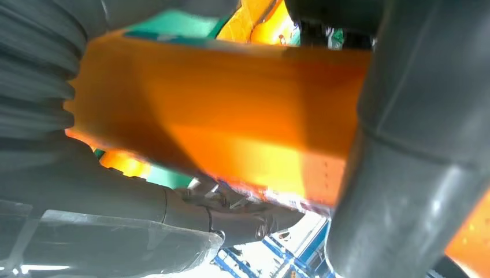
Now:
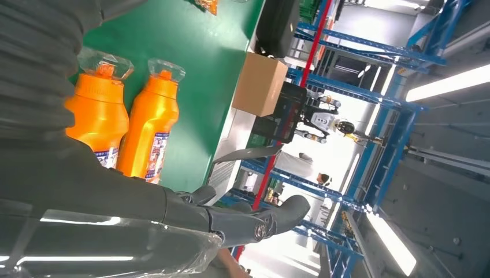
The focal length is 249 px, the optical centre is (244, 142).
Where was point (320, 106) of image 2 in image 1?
hidden
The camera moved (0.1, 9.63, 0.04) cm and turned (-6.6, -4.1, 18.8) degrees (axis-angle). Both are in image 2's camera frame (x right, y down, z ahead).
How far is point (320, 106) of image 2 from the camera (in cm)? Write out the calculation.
In image 1: hidden, so can't triangulate
Depth by eye ≈ 348.3 cm
